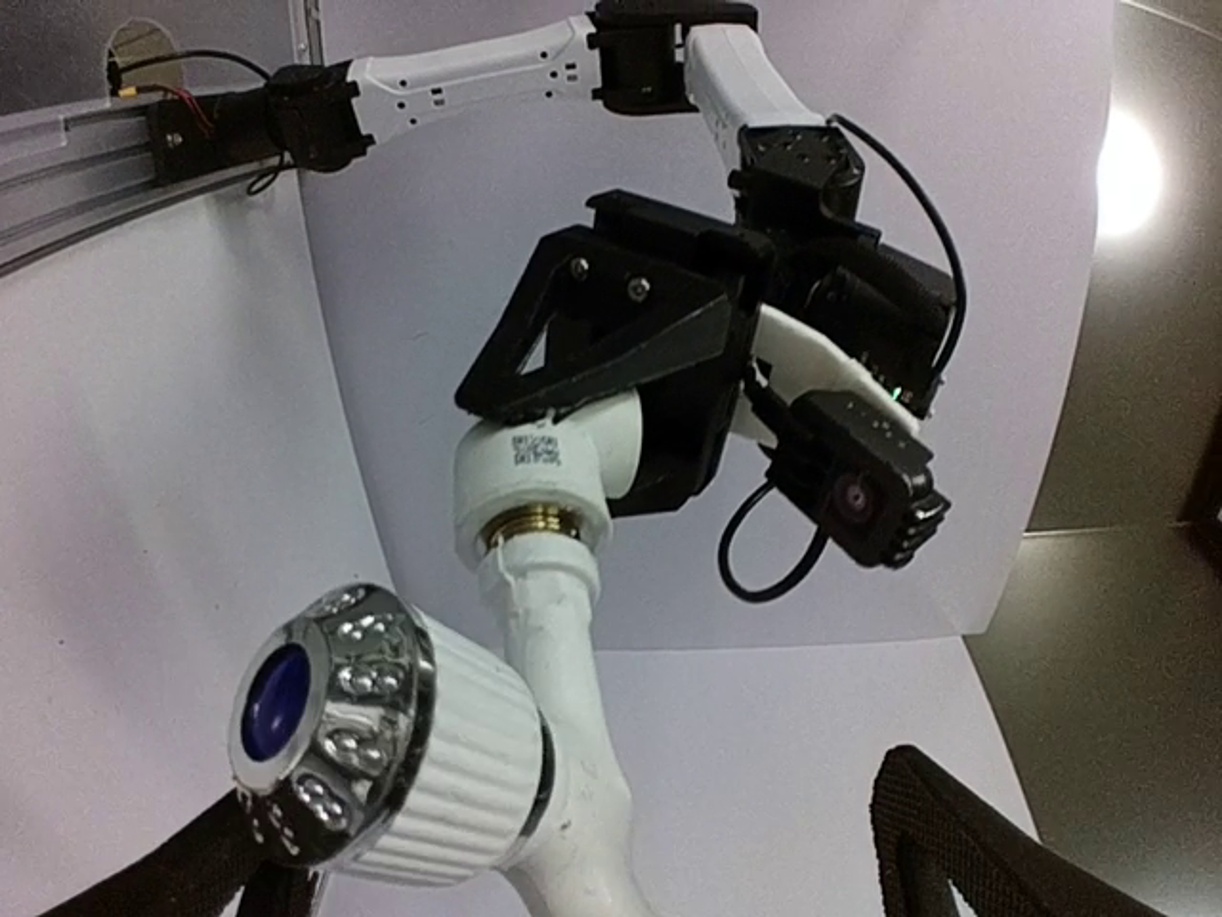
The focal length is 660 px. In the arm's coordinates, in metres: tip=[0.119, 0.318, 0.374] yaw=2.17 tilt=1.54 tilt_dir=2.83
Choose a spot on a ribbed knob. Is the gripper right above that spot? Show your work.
Ribbed knob: at (392, 755)
Going straight down, the gripper lands at: (551, 788)
Gap right in the image ≈ -0.027 m
Gap up in the image ≈ 0.011 m
Image right, in the arm's axes = (cos(yaw), sin(yaw)) = (cos(2.17), sin(2.17)) = (-0.564, 0.826)
Image up, in the arm's axes = (-sin(yaw), cos(yaw)) = (-0.826, -0.564)
Move = gap right × image right + gap up × image up = -0.027 × (-0.564, 0.826) + 0.011 × (-0.826, -0.564) = (0.006, -0.029) m
Target = tip + move = (0.119, 0.318) + (0.006, -0.029) = (0.125, 0.289) m
Length of the move = √(0.006² + (-0.029)²) = 0.030 m
Lined up (within 0.02 m)? 0.030 ≥ 0.02, so no
